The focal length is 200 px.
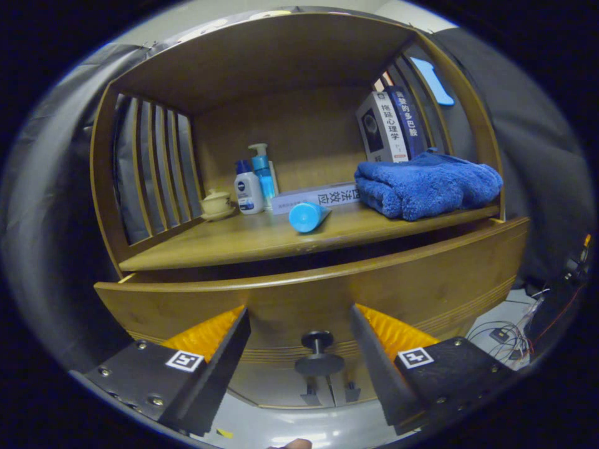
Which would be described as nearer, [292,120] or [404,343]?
[404,343]

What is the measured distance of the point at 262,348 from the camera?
144 millimetres

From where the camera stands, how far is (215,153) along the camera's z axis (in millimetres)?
569

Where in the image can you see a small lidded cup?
(216, 202)

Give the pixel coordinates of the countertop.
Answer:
(223, 246)

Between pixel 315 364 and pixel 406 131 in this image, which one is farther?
pixel 406 131

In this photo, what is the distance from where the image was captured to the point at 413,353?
6.2cm

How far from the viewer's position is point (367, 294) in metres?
0.135

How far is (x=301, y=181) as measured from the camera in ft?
1.924

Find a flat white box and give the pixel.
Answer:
[316,196]

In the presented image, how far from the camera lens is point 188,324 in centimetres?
14.4

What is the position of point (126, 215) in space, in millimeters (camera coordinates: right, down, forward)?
(-624, -47, 543)

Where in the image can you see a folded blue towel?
(428,184)

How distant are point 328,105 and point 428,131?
0.328 metres

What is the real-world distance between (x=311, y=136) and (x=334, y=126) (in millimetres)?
79

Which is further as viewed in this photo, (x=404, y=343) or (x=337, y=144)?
(x=337, y=144)

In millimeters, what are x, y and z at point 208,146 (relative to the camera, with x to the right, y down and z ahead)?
(-286, -286, 558)

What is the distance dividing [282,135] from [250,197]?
0.264 metres

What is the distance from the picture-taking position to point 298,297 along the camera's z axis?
13.5 cm

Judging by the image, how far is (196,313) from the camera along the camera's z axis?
0.141 meters

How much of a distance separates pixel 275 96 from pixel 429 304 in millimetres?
660
